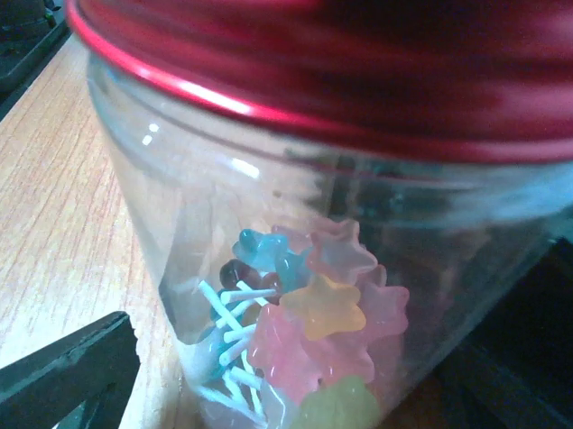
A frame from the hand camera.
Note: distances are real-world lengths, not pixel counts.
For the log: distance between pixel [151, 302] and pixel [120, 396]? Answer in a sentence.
Measured point to point, pixel [151, 302] and pixel [120, 396] are 5.1 centimeters apart.
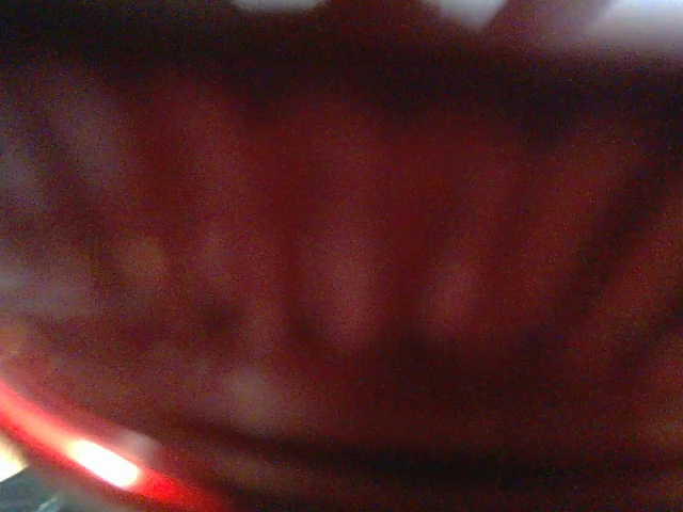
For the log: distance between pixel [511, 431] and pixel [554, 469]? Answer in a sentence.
Measured point to point, pixel [511, 431] and pixel [554, 469] are 0.5 centimeters apart.
